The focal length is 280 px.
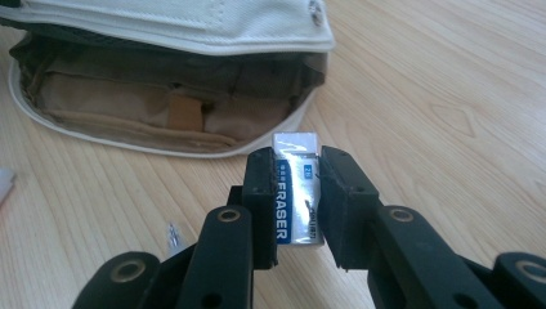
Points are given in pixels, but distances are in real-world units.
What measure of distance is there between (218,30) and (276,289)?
12.3cm

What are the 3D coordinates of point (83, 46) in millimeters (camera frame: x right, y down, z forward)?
(-148, -84, 217)

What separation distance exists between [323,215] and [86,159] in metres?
0.170

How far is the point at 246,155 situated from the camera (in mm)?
174

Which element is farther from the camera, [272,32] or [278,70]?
[278,70]

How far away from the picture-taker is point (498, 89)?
0.594 feet

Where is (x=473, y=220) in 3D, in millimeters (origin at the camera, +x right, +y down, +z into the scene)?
(104, 34, 143)

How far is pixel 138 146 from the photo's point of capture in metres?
0.177

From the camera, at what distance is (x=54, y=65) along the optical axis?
213mm

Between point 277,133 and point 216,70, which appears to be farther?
point 216,70

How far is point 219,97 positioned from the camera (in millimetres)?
184

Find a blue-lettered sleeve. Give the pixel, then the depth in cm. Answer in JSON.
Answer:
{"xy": [296, 187], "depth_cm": 9.1}

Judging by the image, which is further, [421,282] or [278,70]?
[278,70]

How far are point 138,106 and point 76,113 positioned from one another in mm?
44

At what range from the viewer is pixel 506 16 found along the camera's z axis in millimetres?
212

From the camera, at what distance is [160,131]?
0.579ft

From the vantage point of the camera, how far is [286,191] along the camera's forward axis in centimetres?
9.1

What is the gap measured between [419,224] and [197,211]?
12.3 centimetres
